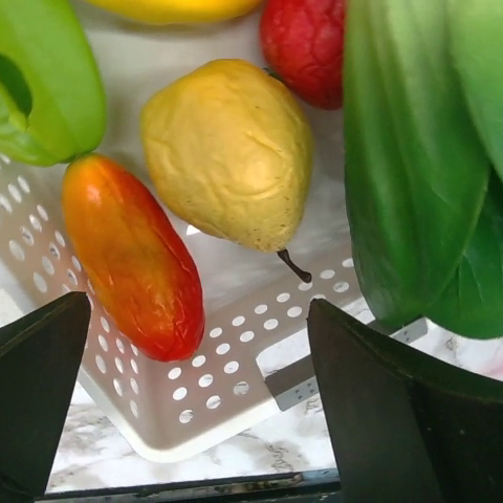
In this image, the green pepper at [11, 79] sits on the gripper's left.
Distance from the claw tips to the yellow lemon at [228, 152] is estimated at 5.7 cm.
